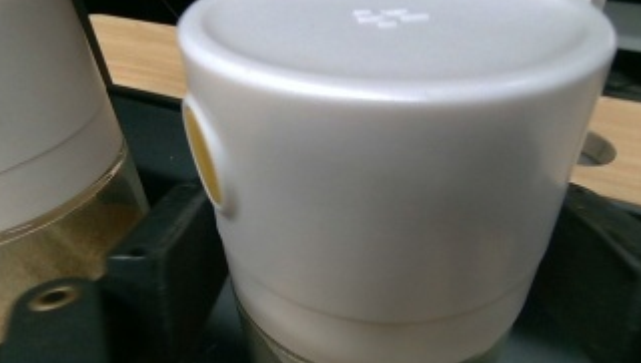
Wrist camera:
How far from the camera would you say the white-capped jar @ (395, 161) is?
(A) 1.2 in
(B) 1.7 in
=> (B) 1.7 in
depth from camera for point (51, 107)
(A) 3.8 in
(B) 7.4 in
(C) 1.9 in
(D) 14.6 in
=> (A) 3.8 in
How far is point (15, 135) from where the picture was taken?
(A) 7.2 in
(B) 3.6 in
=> (B) 3.6 in
